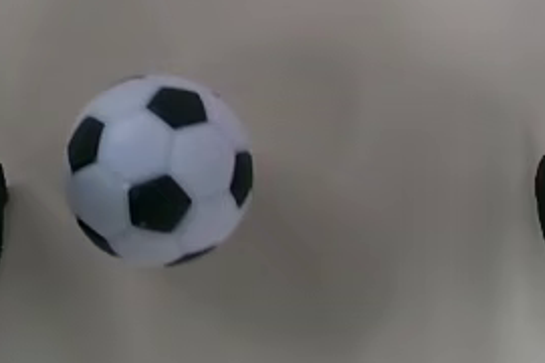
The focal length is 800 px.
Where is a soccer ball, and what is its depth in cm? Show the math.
Location: (160, 162)
Opposite edges: (159, 77), (159, 265)
Apparent span = 265 - 77 = 188 px
True span ≈ 2.2 cm
Depth = focal length × true span / apparent span = 800 × 2.2 / 188 = 9.4 cm
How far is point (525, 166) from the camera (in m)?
0.11
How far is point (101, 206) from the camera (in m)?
0.09
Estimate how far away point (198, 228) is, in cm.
9.0
